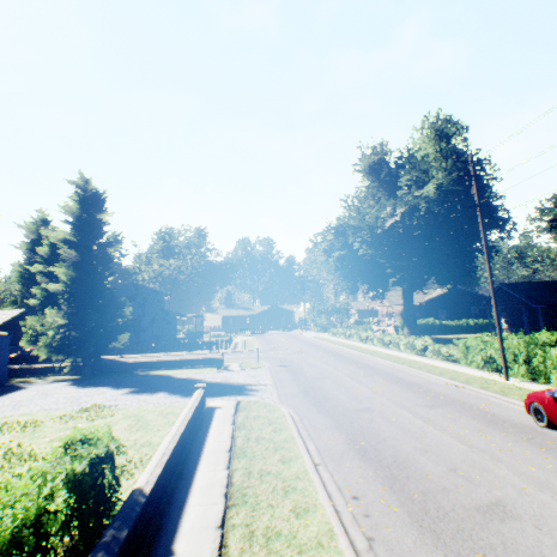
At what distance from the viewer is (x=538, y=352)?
1877cm

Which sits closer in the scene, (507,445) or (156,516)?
(156,516)

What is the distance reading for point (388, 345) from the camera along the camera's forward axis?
1536 inches

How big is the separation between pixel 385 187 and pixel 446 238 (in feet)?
26.8

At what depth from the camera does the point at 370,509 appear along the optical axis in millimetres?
8088

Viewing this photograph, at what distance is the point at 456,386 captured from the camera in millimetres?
19778

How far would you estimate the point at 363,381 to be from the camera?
72.3 feet

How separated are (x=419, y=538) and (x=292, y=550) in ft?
7.25

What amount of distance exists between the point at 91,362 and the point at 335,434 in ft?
80.2

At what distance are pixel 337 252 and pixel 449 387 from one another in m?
25.2

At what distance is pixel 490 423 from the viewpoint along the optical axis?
13519mm

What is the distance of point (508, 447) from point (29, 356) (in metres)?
43.5

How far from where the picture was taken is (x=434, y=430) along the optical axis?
12.9 m

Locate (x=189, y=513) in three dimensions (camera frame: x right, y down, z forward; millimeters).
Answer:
(-1767, 4556, 7850)

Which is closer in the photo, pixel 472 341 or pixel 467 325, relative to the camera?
pixel 472 341

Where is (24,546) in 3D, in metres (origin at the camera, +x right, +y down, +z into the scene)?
(-2.89, 3.02, 4.46)

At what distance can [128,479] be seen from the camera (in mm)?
9750

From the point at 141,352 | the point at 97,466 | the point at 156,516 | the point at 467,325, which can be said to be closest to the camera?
the point at 97,466

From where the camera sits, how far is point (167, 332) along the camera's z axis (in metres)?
52.3

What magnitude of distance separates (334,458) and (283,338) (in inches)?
2131

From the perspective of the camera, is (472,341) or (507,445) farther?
(472,341)

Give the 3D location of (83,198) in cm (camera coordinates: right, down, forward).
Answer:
(-1552, -638, 2896)

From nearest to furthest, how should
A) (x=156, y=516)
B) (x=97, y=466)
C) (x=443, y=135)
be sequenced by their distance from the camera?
(x=97, y=466) → (x=156, y=516) → (x=443, y=135)
